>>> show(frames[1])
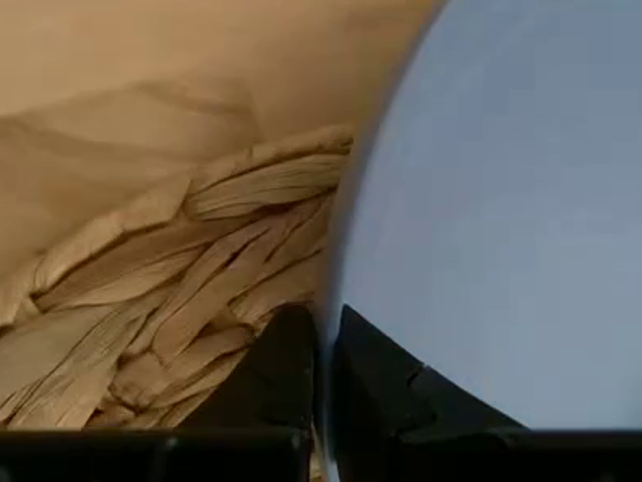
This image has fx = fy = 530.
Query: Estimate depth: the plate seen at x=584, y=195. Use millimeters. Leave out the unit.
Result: 149
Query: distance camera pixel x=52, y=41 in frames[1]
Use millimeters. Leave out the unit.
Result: 107
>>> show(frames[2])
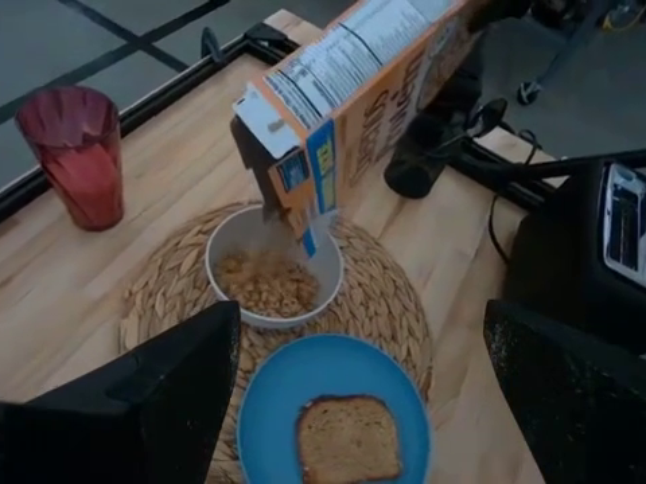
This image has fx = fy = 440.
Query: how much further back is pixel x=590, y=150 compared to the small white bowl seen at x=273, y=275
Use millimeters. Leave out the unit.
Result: 1986
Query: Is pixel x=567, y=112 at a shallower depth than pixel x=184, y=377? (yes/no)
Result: No.
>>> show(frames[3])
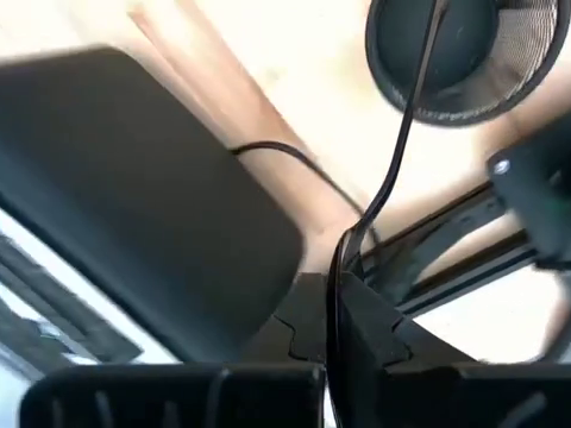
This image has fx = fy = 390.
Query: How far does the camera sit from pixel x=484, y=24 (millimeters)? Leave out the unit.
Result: 251
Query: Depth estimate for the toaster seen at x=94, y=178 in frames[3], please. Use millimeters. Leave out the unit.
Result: 197
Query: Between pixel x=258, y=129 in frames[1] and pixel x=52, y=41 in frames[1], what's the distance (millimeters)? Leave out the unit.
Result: 50
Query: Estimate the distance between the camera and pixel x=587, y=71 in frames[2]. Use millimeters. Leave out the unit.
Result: 3036
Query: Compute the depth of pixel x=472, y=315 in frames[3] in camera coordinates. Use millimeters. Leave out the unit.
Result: 345
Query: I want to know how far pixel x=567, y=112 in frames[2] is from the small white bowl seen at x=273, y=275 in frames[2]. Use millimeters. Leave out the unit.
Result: 2802
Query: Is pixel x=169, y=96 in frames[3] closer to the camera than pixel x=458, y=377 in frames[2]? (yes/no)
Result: Yes.
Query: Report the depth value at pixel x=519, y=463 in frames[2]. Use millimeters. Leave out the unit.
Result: 502
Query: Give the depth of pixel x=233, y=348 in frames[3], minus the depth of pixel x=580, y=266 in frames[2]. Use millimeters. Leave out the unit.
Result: -273
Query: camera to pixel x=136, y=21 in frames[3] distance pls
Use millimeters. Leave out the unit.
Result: 298
